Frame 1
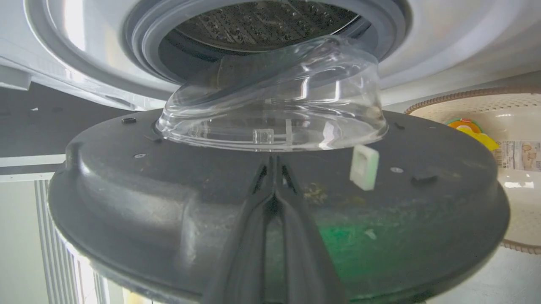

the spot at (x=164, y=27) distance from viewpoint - 17.7 cm
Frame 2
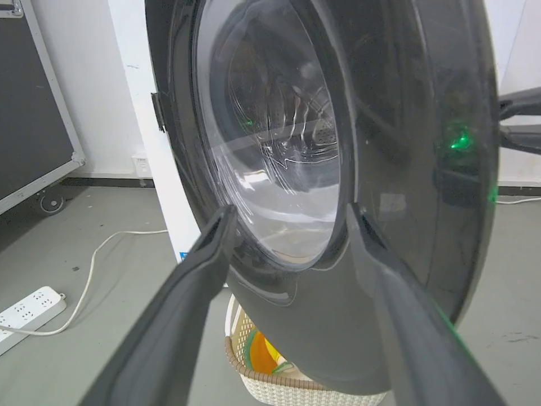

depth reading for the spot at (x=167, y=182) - 56.5 cm
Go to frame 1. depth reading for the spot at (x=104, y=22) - 17.2 cm
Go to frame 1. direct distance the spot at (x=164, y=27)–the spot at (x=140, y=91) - 22.9 cm
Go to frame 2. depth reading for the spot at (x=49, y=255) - 94.4 cm
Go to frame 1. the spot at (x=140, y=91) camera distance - 36.1 cm
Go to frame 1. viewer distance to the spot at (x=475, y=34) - 20.2 cm
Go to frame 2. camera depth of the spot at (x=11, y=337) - 66.4 cm
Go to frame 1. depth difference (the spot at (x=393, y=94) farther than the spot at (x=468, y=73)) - 14.4 cm
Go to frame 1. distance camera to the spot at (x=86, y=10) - 15.6 cm
